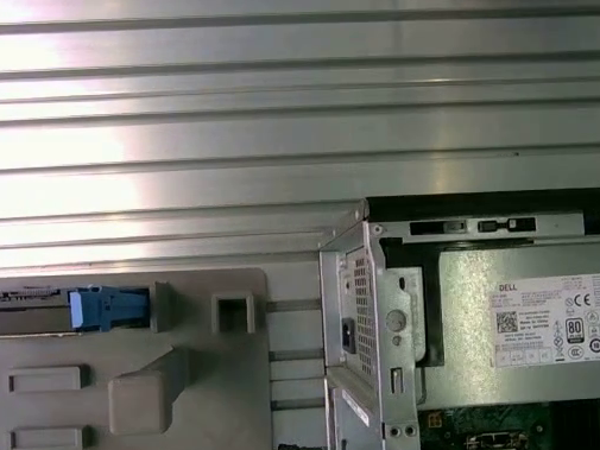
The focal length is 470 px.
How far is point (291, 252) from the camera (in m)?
0.383
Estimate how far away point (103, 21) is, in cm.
38.2
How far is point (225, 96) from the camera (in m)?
0.384
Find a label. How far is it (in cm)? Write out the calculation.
Location: (570, 317)
Edge pixels: (563, 277), (570, 362)
Size in pixels = √((570 − 563)² + (362 − 277)²) = 85 px
True size ≈ 4.2 cm
Depth = focal length × true size / size in pixels = 470 × 4.2 / 85 = 23.2 cm
